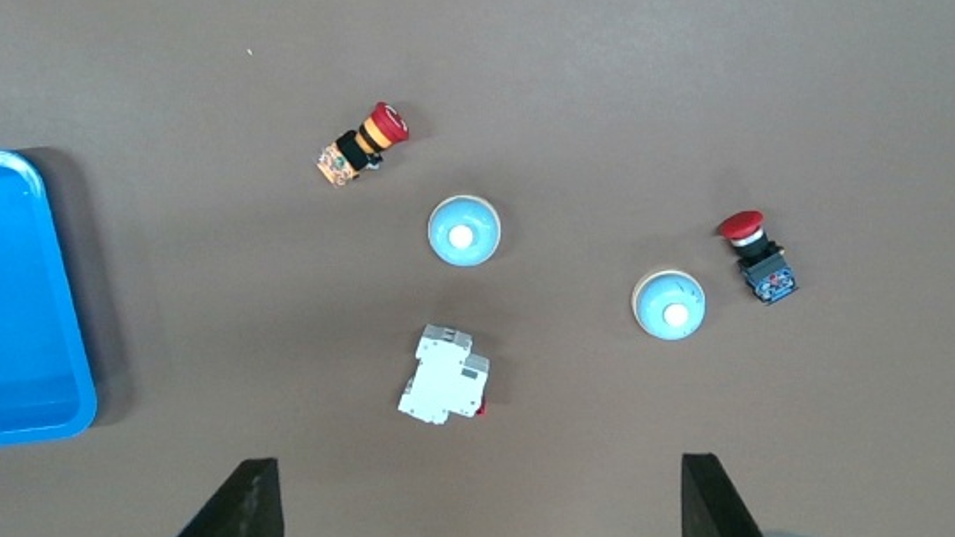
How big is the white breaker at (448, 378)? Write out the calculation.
Physical size ≈ 8.4 cm
Edge pixels: (433, 424), (463, 334)
Apparent size = √((463 − 433)² + (424 − 334)²) = 95 px
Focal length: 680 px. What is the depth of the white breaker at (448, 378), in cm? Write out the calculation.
Depth = focal length × physical size / apparent size = 680 × 8.4 / 95 = 60.1 cm
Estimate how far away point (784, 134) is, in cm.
59.4
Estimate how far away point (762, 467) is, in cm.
65.0
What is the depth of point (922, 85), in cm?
58.6
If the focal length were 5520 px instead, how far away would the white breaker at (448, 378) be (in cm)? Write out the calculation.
Depth = focal length × physical size / apparent size = 5520 × 8.4 / 95 = 488.1 cm
